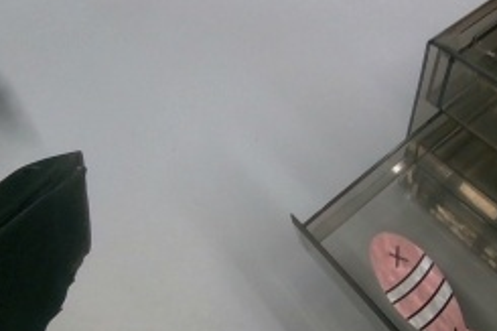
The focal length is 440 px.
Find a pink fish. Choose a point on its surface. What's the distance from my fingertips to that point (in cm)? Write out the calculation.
Where the fingertips would meet: at (285, 179), depth ≈ 11.2 cm
Pink fish: at (410, 279), depth ≈ 17.3 cm
Forward = object depth - fingertip depth = 17.3 - 11.2 = 6.1 cm
Right of the fingertips ≈ 5.4 cm
Down from the fingertips ≈ 4.4 cm
Total distance = √(forward² + right² + down²) = √(6.1² + 5.4² + 4.4²) = 9.3 cm
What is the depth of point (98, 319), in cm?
22.6
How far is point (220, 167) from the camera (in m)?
0.266
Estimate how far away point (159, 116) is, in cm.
29.7
